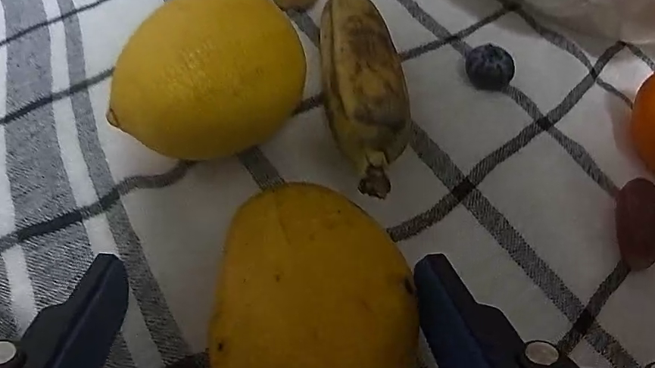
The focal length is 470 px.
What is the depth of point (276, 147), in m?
0.162
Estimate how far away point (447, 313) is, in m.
0.087
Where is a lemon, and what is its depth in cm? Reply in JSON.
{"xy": [209, 76], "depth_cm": 12.5}
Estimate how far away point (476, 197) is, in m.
0.144
